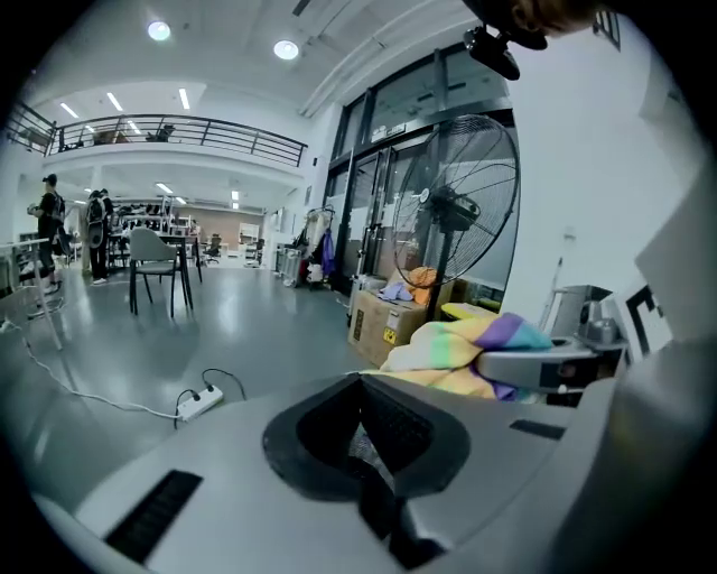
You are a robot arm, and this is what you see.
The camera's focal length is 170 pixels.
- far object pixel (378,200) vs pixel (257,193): pixel (257,193)
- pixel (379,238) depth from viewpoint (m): 2.4
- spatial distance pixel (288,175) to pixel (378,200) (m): 3.2
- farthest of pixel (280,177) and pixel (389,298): pixel (280,177)
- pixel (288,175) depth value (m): 3.9
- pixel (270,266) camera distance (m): 4.4
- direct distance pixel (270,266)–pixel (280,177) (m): 2.4
